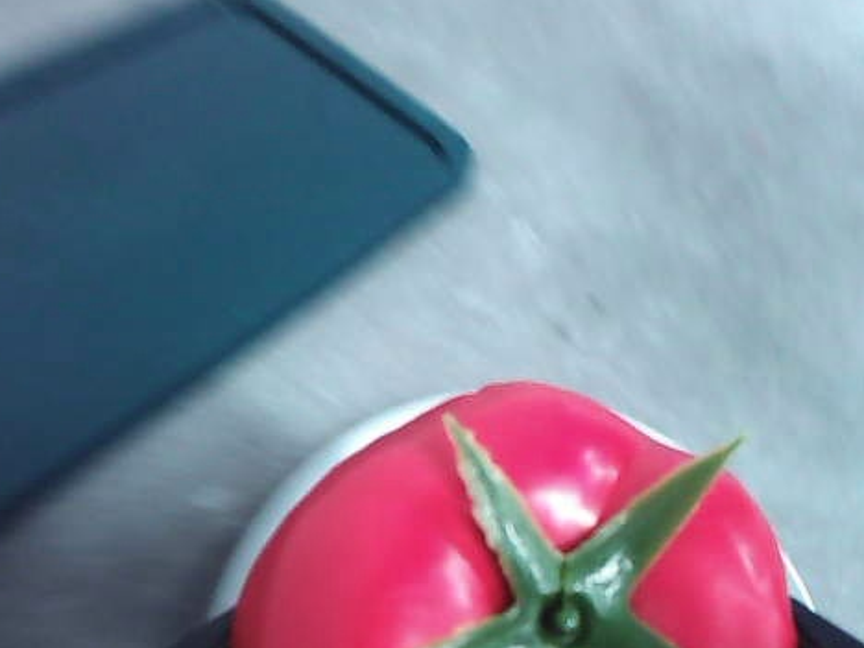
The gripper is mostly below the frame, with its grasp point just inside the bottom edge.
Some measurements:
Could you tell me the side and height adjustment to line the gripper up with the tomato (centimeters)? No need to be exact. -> Lining the jaws up with the tomato requires a translation of 2 centimetres left and 2 centimetres up.
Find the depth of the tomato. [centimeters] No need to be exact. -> From the lens, the tomato is about 11 centimetres away.
